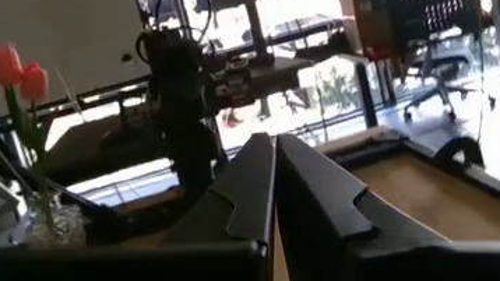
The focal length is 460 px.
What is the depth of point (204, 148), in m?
0.74
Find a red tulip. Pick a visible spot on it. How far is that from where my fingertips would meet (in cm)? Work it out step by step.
Where the fingertips would meet: pixel (283, 151), depth ~ 10.9 cm
Red tulip: pixel (4, 62), depth ~ 52.9 cm
Ahead = object depth - fingertip depth = 52.9 - 10.9 = 42.0 cm
Right of the fingertips ~ -28.5 cm
Down from the fingertips ~ -3.3 cm
Total distance = sqrt(ahead**2 + right**2 + down**2) = sqrt(42.0**2 + (-28.5)**2 + (-3.3)**2) = 50.9 cm
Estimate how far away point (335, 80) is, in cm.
373.9
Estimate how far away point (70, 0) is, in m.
3.21
